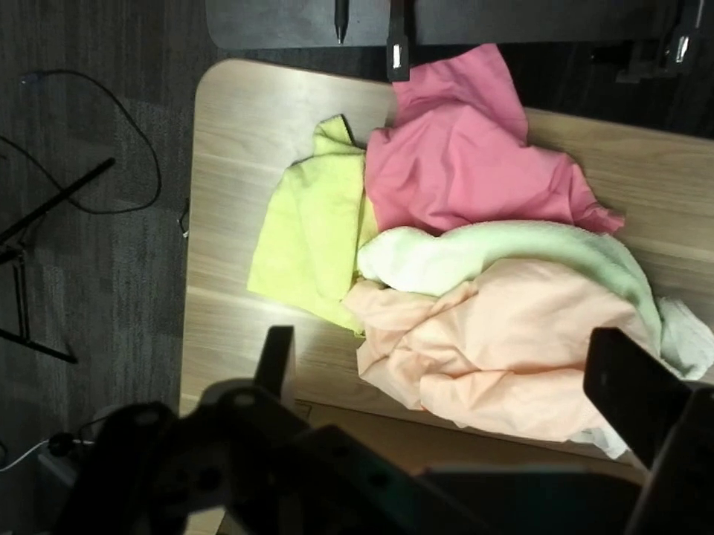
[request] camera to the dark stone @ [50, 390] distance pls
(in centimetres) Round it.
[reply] No dark stone in this image
[request] Is it the case that point [675, 56] lies farther from the camera than the yellow cloth? Yes or no?
[reply] No
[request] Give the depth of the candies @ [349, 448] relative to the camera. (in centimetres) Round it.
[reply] Candies not visible
[request] closest to cam between point [180, 154] and the pale green-cream cloth @ [516, 238]?
[reply] The pale green-cream cloth @ [516, 238]
